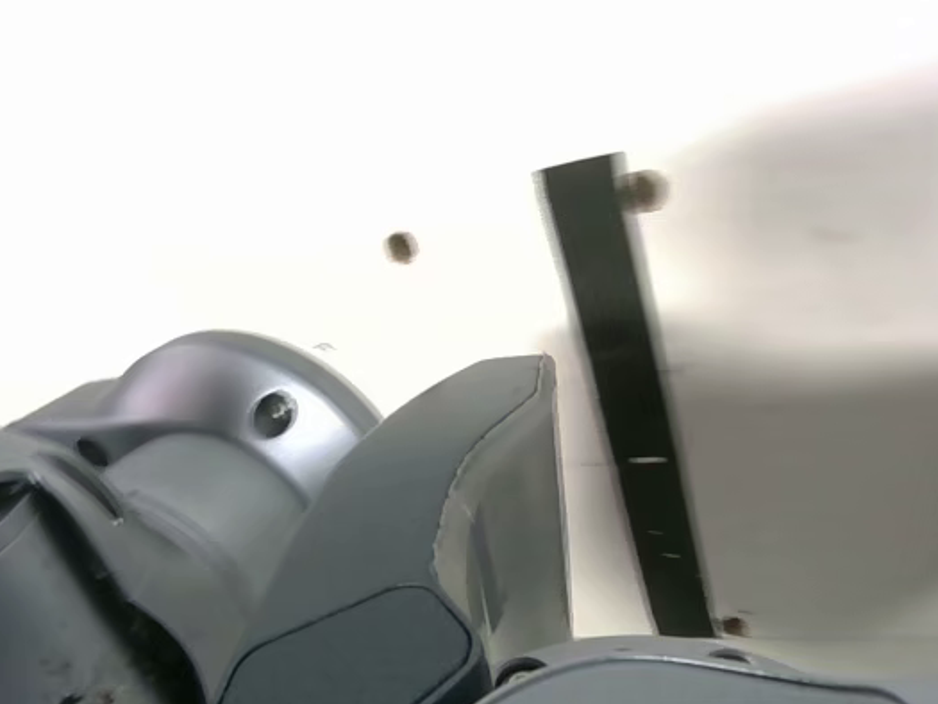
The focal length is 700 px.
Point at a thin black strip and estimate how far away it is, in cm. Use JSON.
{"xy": [585, 213], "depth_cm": 16.5}
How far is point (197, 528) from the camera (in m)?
0.177
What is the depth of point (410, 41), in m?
0.155
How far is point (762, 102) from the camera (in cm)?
14.4
